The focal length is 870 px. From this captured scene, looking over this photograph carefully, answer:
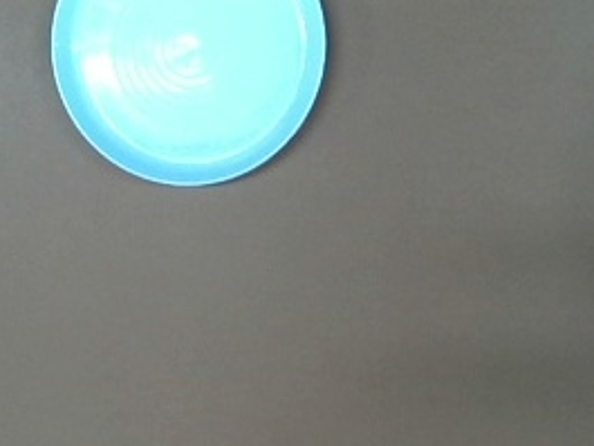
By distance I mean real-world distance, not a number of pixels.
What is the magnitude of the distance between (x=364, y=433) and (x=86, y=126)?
11.50 inches

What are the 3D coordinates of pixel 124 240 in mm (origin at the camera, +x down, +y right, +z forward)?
(13, -123, 613)

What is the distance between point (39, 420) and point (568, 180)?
0.414 metres

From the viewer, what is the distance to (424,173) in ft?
1.981

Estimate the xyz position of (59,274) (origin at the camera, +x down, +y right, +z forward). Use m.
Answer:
(0.037, -0.171, 0.617)

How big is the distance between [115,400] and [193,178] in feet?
0.571

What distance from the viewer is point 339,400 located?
621 mm

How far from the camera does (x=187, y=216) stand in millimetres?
611

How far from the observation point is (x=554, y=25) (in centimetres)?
59.2

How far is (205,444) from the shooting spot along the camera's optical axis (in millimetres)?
626

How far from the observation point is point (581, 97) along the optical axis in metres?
0.597

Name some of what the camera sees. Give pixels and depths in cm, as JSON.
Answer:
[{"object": "blue plate", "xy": [191, 45], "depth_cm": 59.2}]

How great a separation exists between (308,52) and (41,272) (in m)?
0.244

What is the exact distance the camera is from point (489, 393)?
618 millimetres

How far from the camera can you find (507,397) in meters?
0.617
